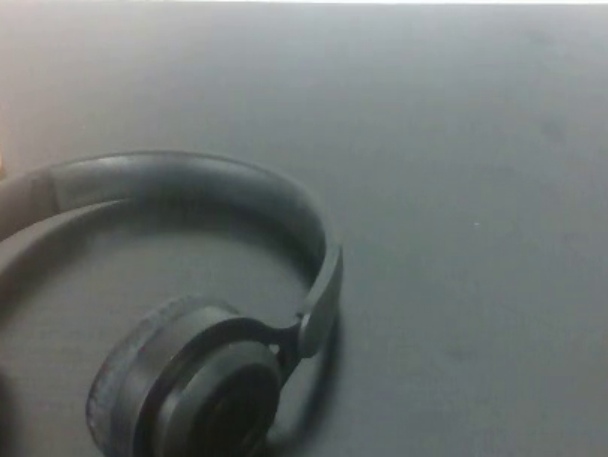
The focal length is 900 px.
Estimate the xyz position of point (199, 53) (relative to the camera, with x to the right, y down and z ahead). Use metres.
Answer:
(-0.067, -0.113, 0.602)

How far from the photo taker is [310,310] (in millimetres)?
356

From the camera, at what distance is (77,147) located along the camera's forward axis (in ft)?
1.70

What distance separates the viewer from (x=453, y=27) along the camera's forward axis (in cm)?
62.2

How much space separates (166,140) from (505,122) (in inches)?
7.64

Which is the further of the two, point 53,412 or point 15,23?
point 15,23

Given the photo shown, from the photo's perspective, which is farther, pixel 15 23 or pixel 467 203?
pixel 15 23

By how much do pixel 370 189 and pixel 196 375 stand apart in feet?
0.68

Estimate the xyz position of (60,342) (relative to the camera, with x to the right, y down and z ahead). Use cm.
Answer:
(-10.4, 4.9, 39.2)

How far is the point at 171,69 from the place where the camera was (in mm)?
586

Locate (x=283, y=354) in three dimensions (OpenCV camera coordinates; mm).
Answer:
(-8, 49, 348)

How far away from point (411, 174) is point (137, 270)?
157 mm

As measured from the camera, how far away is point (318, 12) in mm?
644

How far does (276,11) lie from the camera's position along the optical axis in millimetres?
648

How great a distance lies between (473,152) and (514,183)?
35 mm

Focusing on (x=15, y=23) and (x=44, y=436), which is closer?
(x=44, y=436)

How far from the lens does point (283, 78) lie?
1.883 ft

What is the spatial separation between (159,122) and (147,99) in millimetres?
28

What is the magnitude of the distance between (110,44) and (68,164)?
0.597 feet

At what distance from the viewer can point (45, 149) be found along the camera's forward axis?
0.52 m

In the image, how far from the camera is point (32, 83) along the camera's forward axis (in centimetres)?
57.5
